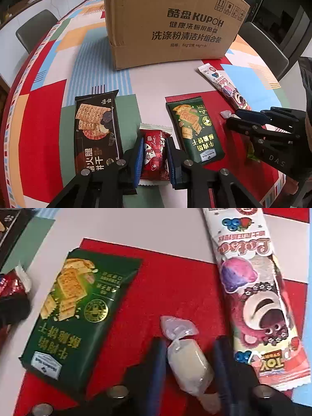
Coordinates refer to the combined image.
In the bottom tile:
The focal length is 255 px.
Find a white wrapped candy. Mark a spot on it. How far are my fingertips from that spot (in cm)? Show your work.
Where the fingertips would meet: pixel (191, 345), depth ≈ 12.9 cm
White wrapped candy: pixel (190, 362), depth ≈ 11.5 cm
Ahead = object depth - fingertip depth = 11.5 - 12.9 = -1.4 cm
Right of the fingertips ≈ -0.1 cm
Down from the fingertips ≈ 0.5 cm
Distance = √(ahead² + right² + down²) = √((-1.4)² + (-0.1)² + 0.5²) = 1.5 cm
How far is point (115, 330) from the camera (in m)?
0.14
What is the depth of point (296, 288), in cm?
14.0
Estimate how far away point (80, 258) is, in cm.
15.3
